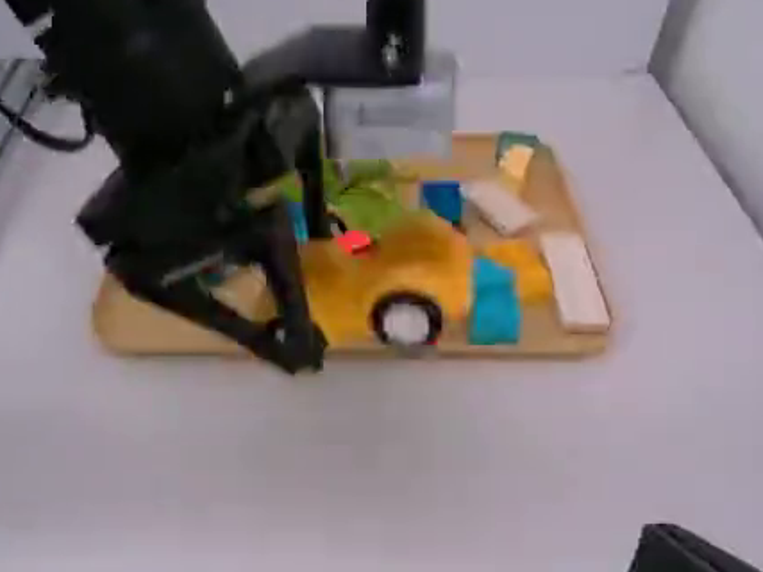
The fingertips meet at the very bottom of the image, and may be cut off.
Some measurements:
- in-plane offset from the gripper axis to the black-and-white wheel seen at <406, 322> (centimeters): 7.4 right; 14.8 down
